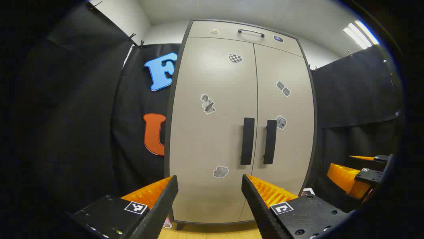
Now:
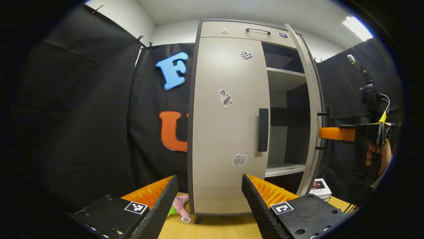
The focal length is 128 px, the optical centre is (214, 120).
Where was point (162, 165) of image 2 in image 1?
[144, 169]
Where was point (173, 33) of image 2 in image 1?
[166, 33]
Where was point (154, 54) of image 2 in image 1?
[144, 53]
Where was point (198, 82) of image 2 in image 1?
[179, 85]
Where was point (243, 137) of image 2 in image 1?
[225, 147]
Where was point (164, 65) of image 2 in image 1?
[152, 65]
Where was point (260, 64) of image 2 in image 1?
[249, 68]
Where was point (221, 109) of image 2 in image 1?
[202, 115]
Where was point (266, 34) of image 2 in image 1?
[260, 36]
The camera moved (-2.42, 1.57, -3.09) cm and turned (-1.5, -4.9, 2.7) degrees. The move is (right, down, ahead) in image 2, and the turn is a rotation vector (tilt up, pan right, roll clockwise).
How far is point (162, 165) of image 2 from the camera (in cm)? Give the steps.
Same point in image 1: (144, 169)
Lens distortion: too large to triangulate
Estimated depth ≈ 81.7 cm
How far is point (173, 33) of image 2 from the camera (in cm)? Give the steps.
Same point in image 1: (166, 33)
Lens distortion: too large to triangulate
Estimated depth ≈ 88.9 cm
